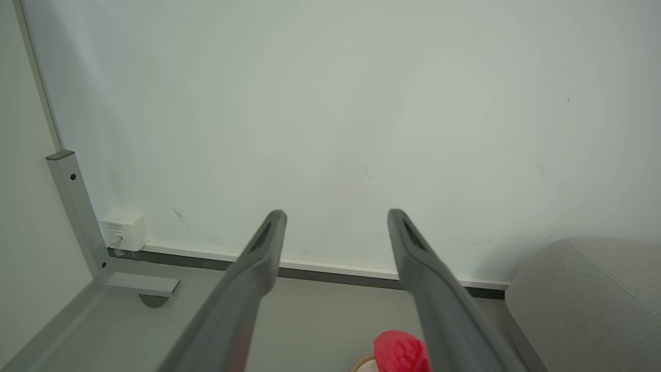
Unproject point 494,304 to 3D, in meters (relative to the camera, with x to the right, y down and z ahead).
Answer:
(0.515, 0.340, 0.779)

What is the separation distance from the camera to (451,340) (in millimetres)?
58

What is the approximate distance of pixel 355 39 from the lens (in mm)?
489

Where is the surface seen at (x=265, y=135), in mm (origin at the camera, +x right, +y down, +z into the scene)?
(-151, -141, 579)

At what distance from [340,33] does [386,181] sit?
33.5 cm

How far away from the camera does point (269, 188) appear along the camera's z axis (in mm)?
641

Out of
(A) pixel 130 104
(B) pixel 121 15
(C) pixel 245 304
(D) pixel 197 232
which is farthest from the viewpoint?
(D) pixel 197 232

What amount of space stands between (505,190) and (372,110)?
406 millimetres

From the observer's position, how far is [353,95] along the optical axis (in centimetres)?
53.7

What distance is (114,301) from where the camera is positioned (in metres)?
0.620

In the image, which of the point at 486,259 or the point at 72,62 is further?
the point at 486,259

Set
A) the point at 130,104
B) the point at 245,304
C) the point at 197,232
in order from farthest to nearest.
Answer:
the point at 197,232, the point at 130,104, the point at 245,304

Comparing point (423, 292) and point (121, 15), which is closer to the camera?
point (423, 292)

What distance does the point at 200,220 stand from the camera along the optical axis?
2.265 ft

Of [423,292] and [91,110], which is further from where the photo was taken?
[91,110]

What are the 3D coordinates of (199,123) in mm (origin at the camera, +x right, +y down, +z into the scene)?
(-298, -168, 567)

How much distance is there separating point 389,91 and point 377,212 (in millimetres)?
300

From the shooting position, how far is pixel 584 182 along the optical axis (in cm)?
62.2

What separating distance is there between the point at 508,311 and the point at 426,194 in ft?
1.249

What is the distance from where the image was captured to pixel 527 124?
1.834 ft

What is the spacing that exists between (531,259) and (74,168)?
103.2 cm

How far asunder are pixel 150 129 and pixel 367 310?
722 millimetres

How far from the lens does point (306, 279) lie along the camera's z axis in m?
0.778
